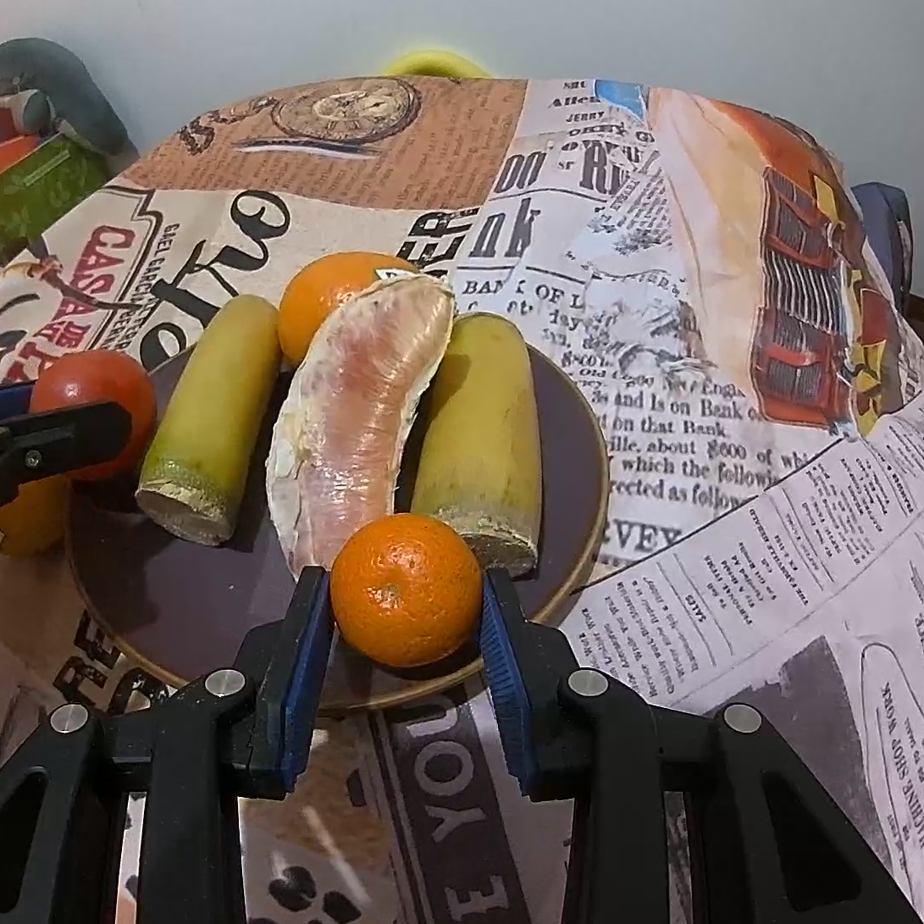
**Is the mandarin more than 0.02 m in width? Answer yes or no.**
Yes

